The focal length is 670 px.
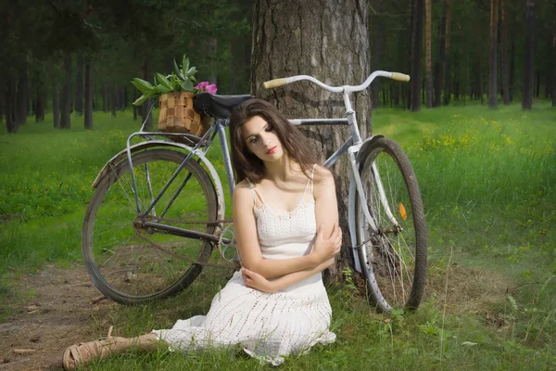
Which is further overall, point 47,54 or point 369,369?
point 47,54

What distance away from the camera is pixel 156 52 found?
20.6 meters

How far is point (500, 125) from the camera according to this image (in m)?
13.0

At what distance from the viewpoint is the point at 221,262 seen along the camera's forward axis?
5.02 metres

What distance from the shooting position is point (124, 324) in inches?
147

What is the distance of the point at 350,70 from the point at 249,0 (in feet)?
75.9

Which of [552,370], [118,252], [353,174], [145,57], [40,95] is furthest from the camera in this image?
[40,95]

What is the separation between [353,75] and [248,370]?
6.58ft

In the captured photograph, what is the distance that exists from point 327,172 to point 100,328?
160 centimetres

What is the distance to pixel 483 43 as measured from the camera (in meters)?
30.5

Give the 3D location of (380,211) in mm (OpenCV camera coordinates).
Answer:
(594, 153, 3879)

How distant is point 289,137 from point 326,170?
25cm

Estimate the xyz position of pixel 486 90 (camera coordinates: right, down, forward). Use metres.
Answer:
(13.80, -6.27, 44.19)

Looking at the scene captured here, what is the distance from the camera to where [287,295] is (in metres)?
3.11

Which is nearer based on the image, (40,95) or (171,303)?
(171,303)

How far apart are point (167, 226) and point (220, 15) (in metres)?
15.6

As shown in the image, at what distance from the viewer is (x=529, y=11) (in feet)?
57.6

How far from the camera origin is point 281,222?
3.15 metres

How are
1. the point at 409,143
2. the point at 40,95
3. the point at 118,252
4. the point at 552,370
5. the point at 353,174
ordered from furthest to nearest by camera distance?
the point at 40,95, the point at 409,143, the point at 118,252, the point at 353,174, the point at 552,370

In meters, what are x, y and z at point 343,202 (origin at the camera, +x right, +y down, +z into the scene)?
(0.40, 0.10, 4.06)

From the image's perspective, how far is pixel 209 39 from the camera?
67.1 feet

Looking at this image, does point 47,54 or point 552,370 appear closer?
point 552,370

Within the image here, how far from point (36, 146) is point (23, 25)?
10.4 ft
